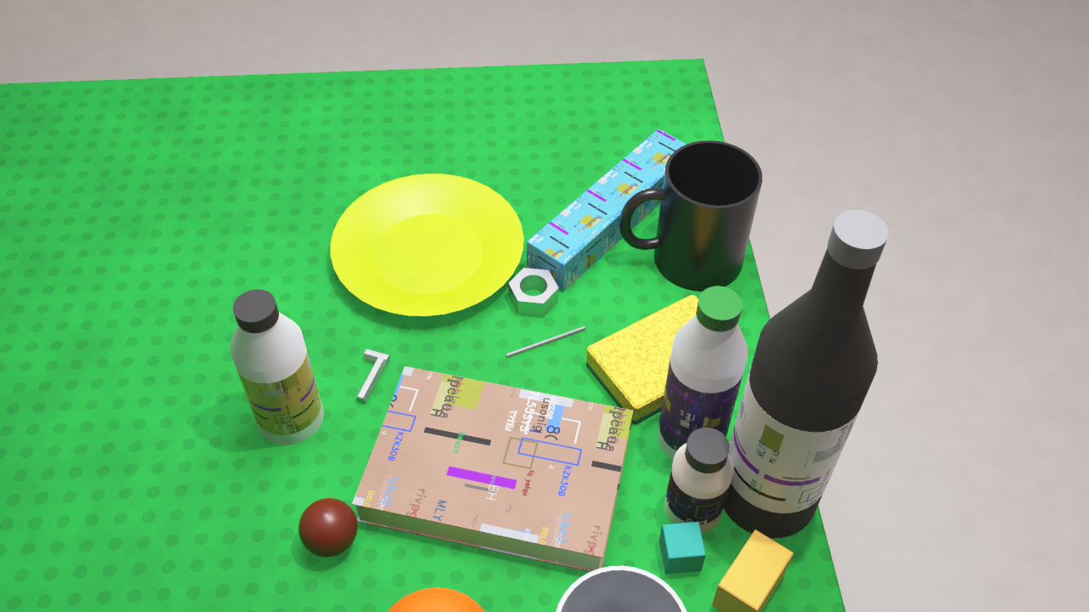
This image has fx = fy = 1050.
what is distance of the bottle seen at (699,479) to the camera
Roughly 29.3 inches

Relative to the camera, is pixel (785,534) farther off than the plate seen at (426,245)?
No

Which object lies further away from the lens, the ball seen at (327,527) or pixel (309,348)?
Pixel (309,348)

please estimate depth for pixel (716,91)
Roughly 89.9 inches

